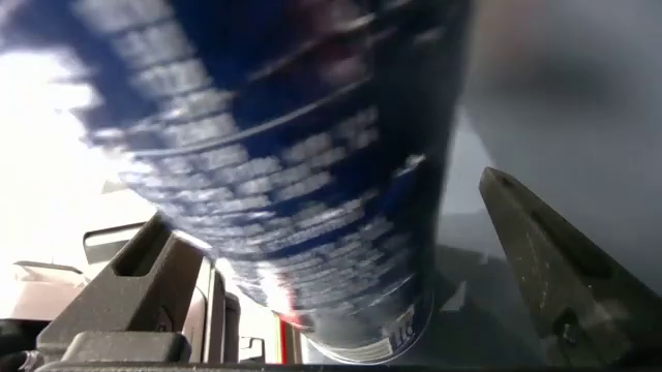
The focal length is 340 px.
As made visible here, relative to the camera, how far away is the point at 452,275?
0.162m

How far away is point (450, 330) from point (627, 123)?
0.510ft

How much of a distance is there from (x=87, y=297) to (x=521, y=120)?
224 mm

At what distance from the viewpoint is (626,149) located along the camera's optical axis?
179 millimetres

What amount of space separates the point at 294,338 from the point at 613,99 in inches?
8.92

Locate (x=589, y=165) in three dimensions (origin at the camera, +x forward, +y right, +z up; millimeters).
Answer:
(178, 138, 10)

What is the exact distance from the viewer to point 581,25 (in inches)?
9.55

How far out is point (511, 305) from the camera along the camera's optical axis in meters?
0.149

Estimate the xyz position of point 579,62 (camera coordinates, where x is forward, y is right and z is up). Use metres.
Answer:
(0.222, 0.166, 0.082)

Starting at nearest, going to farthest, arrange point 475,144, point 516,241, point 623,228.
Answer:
point 516,241 → point 623,228 → point 475,144

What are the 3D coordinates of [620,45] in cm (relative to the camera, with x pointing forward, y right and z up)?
(22.3, 19.3, 9.3)

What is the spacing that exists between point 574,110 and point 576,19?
0.098m

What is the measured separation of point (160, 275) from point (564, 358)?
0.312 feet

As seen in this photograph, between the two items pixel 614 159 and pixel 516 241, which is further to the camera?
pixel 614 159

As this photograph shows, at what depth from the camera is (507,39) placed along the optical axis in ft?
0.822

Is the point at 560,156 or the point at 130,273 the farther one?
the point at 560,156

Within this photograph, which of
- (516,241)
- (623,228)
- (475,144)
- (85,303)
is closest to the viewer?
(85,303)

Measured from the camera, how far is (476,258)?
0.163 metres

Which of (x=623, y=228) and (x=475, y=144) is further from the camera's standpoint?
(x=475, y=144)

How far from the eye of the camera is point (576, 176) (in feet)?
0.578

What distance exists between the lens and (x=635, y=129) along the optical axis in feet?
0.606

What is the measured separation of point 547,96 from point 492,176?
142 mm

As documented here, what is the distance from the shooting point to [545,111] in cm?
20.4
